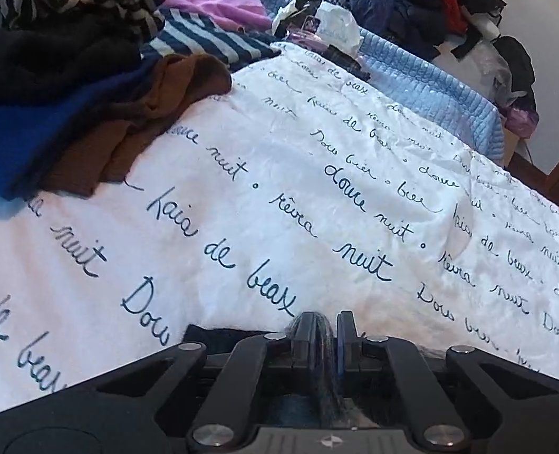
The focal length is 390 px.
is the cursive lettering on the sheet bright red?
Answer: no, it's dark blue-green
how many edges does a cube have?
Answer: 12 edges
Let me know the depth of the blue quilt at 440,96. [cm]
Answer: 72 centimetres
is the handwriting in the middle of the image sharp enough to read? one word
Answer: yes
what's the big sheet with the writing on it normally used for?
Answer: covering a bed
